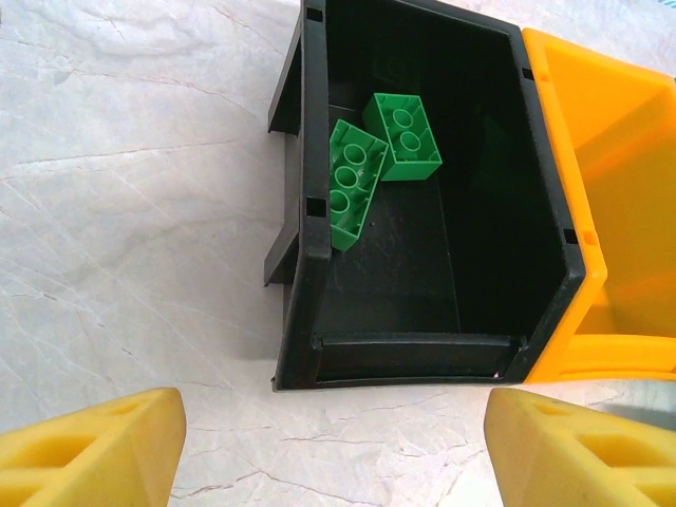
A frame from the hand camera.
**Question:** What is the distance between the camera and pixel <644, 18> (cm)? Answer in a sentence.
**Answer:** The depth is 45 centimeters.

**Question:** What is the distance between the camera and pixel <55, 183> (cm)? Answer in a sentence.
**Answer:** The depth is 19 centimeters.

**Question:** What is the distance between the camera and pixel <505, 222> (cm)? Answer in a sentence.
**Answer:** The depth is 20 centimeters.

